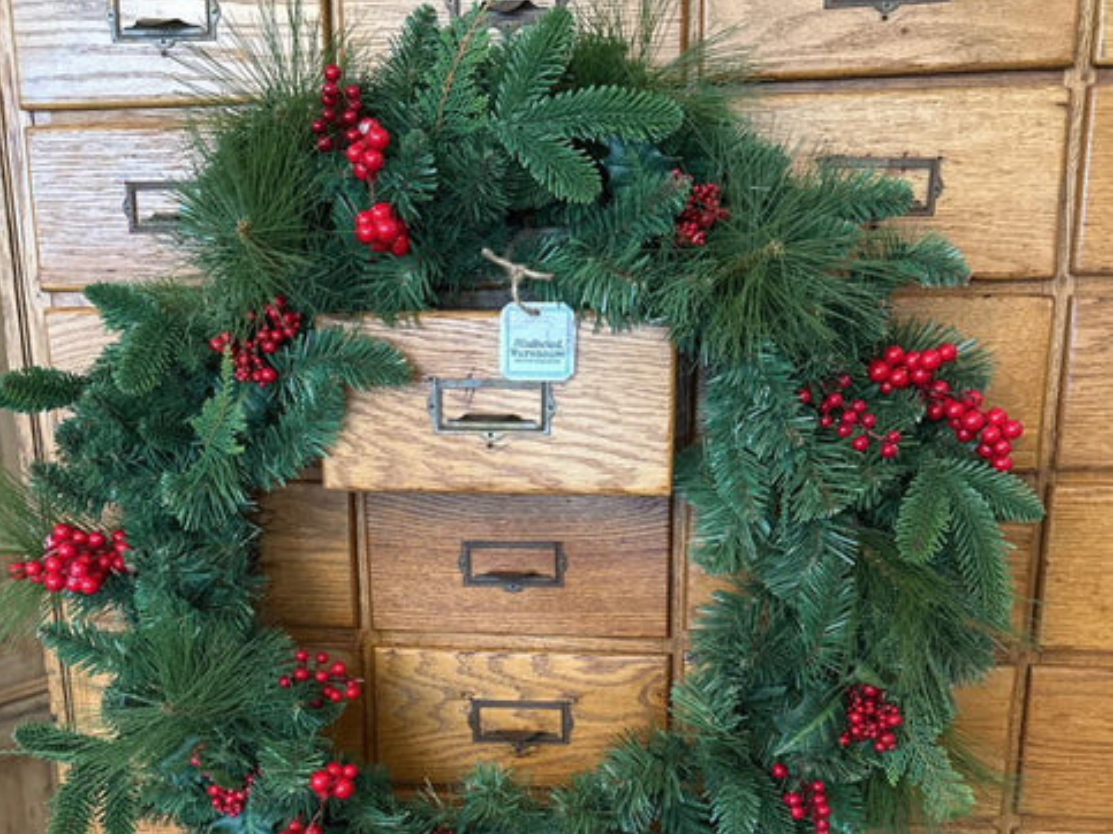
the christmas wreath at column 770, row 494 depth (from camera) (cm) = 116.3
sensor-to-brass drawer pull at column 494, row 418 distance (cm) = 118.4
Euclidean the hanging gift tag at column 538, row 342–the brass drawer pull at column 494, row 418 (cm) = 5.9
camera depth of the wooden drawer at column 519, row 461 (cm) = 118.9
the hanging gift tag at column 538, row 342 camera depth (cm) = 116.3
